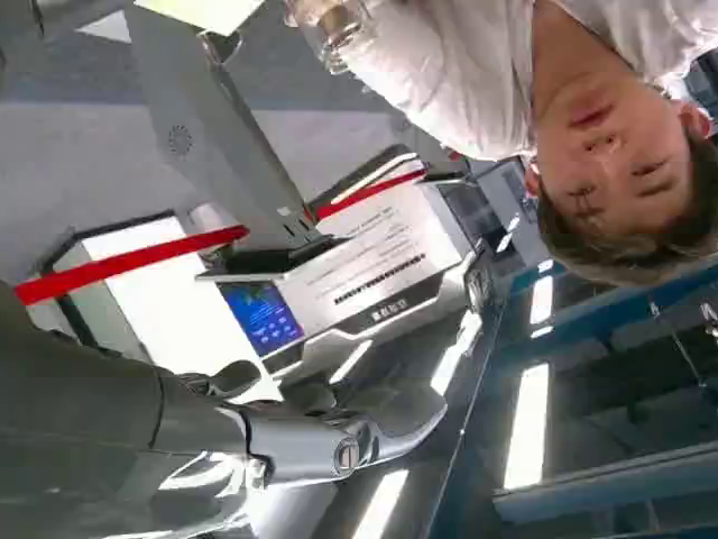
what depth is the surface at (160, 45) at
1.40 metres

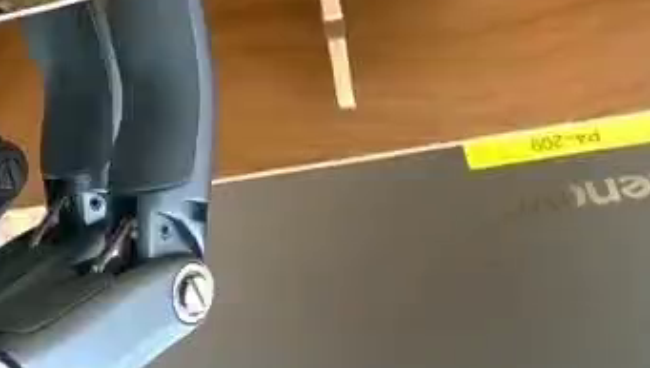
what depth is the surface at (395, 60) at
0.20 metres

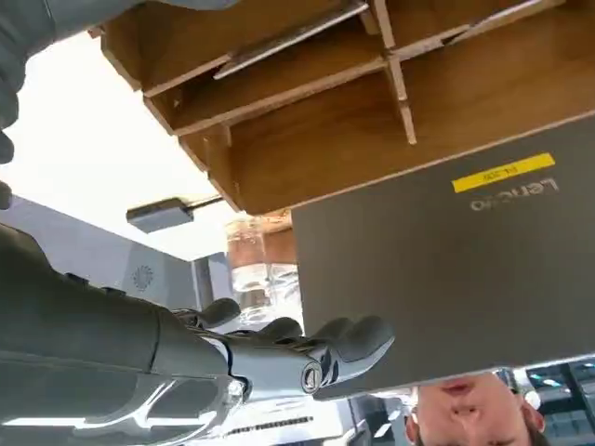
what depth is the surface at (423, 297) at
0.29 metres

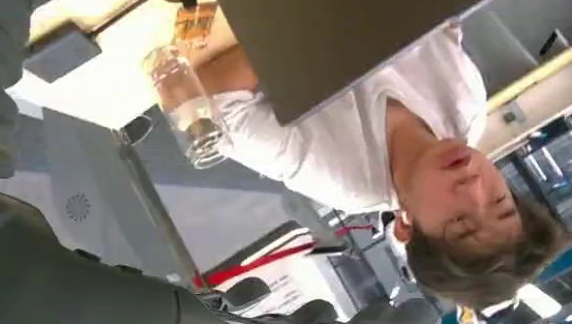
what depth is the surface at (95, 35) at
0.50 metres

